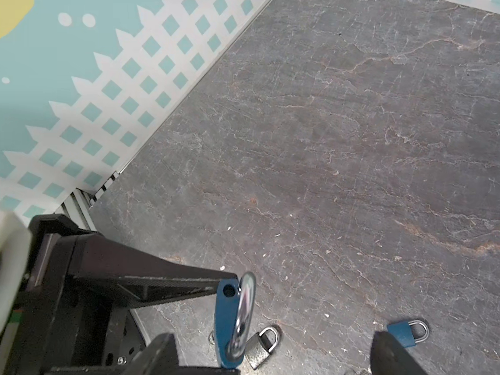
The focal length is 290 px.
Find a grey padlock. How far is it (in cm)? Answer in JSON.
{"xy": [256, 355], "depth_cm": 37.9}
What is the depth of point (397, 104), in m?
0.45
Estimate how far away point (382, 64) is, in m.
0.49
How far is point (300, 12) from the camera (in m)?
0.62
